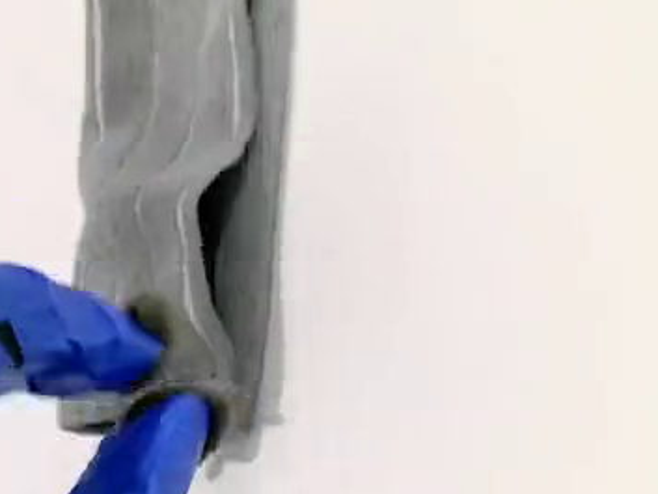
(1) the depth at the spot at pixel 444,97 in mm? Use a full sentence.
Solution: From where the picture was taken, the spot at pixel 444,97 is about 252 mm away.
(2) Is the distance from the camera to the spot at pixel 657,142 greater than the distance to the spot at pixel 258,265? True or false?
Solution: False.
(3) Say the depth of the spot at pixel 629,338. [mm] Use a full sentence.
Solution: The spot at pixel 629,338 sits 203 mm from the camera.
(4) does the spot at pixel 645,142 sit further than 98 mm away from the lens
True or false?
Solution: True.
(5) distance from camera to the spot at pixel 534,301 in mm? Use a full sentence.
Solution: From the viewpoint of this photo, the spot at pixel 534,301 is 220 mm away.
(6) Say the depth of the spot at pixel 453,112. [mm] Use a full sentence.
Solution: From the lens, the spot at pixel 453,112 is about 249 mm away.
